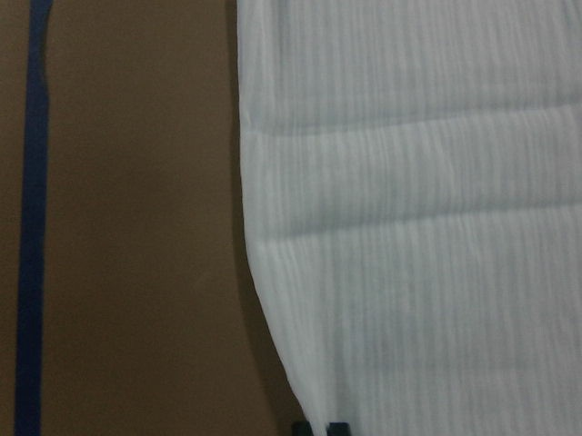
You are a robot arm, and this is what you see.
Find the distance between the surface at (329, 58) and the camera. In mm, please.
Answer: The depth of the surface at (329, 58) is 182 millimetres.
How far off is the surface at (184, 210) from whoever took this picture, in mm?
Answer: The depth of the surface at (184, 210) is 172 millimetres.
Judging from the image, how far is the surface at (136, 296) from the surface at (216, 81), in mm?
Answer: distance from the surface at (136, 296) to the surface at (216, 81) is roughly 95 millimetres
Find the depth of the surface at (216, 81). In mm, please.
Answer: From where the picture was taken, the surface at (216, 81) is about 181 millimetres away.
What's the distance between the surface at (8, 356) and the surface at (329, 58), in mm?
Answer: Going straight from the surface at (8, 356) to the surface at (329, 58) covers 177 millimetres.
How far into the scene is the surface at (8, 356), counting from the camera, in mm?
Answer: Seen from the camera, the surface at (8, 356) lies at a depth of 163 millimetres.
